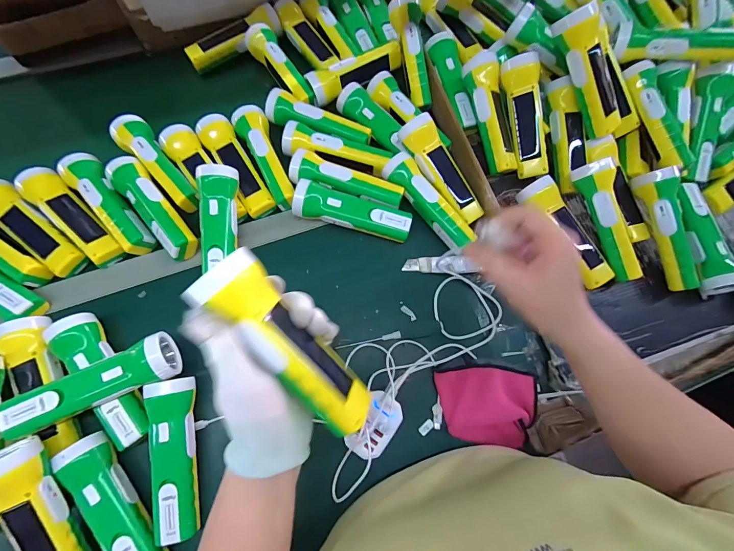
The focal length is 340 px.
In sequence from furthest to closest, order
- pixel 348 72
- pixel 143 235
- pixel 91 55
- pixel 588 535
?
pixel 91 55
pixel 348 72
pixel 143 235
pixel 588 535

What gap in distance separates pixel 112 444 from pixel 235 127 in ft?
1.470

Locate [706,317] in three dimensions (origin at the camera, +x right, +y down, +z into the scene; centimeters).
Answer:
(49.2, 6.0, 49.2)

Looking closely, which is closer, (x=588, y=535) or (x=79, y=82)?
(x=588, y=535)

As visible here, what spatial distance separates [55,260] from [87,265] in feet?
0.118

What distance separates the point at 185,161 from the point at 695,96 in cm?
76.3

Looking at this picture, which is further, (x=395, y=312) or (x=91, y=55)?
(x=91, y=55)

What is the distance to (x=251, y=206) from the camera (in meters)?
0.489

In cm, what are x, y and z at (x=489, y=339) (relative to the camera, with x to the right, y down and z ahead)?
(16.8, 8.8, 46.7)

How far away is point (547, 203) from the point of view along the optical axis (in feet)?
1.557

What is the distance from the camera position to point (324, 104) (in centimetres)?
55.9

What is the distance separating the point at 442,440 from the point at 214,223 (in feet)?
1.318

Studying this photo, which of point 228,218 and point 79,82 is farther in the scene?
point 79,82

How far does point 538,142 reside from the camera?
0.503 meters

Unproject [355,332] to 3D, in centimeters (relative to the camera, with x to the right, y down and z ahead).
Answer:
(-1.6, 7.7, 46.1)

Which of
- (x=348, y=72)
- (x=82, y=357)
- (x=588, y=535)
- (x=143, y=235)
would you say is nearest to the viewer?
(x=588, y=535)

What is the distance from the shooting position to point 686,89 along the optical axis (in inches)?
19.45

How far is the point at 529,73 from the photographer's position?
0.476 metres

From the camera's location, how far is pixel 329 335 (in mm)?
288

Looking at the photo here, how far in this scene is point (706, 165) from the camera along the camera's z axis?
51.0 cm

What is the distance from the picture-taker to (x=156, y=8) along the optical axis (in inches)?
28.80

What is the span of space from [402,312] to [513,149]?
0.298m

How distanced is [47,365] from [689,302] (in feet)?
2.775
